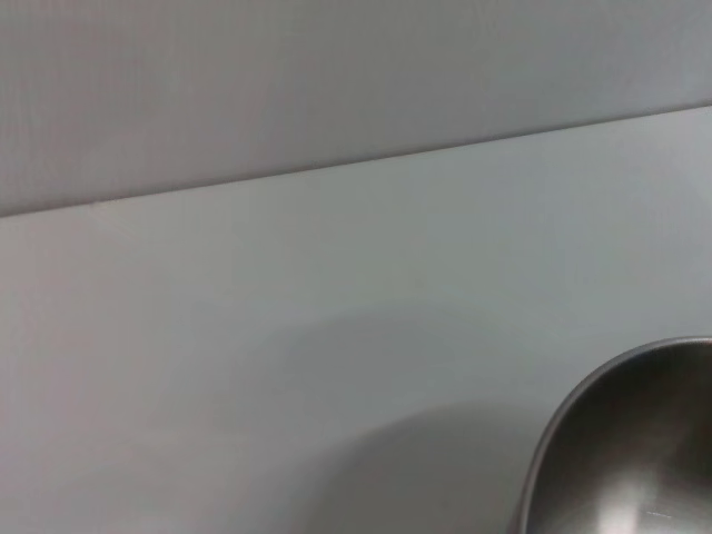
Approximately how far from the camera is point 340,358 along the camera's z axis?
342 mm

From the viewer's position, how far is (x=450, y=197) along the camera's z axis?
421 millimetres

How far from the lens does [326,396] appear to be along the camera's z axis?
1.076 feet

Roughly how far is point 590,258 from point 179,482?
10.45 inches

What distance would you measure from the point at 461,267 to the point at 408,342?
63 millimetres

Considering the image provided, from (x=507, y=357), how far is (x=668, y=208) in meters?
0.18

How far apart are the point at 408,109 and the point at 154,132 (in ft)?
0.48

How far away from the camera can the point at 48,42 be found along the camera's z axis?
0.965 ft

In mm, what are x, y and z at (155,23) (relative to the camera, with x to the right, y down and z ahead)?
(-86, -109, 303)

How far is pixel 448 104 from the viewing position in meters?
0.41

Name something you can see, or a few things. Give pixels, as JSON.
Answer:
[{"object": "bowl", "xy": [623, 446]}]

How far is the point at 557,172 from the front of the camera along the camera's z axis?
1.482 ft

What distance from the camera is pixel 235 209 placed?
0.39 meters

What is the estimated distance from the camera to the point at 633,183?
459 millimetres

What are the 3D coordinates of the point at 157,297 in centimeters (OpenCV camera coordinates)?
(-9.7, 1.4, 34.5)
